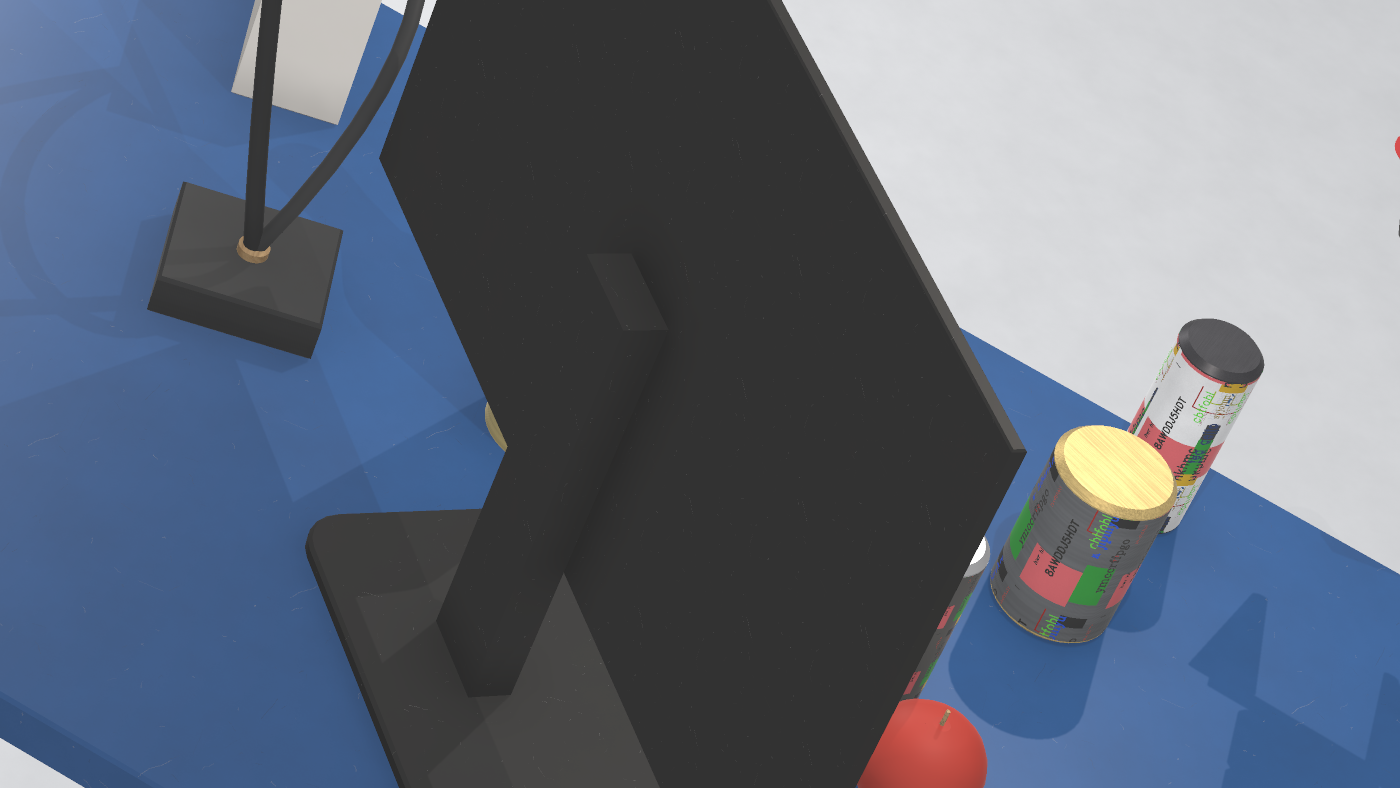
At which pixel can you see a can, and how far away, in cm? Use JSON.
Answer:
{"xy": [1197, 402], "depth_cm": 266.5}

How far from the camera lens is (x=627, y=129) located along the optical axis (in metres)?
2.323

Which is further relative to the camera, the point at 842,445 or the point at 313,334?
the point at 313,334

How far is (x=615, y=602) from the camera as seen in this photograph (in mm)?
2347

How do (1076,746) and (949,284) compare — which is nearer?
(1076,746)

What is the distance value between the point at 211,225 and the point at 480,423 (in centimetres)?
19.0

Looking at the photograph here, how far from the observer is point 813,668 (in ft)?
7.104

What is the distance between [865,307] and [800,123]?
10.4 cm

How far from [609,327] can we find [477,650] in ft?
0.766

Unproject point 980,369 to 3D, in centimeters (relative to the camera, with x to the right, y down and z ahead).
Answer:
(12.3, -1.1, 203.8)

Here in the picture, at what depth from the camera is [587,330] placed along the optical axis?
2308 millimetres

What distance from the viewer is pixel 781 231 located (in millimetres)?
2183

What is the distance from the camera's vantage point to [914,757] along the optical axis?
244.9 centimetres

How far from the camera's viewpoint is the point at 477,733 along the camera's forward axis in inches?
95.54

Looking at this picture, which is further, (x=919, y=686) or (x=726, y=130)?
(x=919, y=686)

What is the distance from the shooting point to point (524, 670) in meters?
2.472

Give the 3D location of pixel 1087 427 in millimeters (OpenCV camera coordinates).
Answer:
(219, 19, 2613)

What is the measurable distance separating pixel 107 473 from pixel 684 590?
38.2 cm
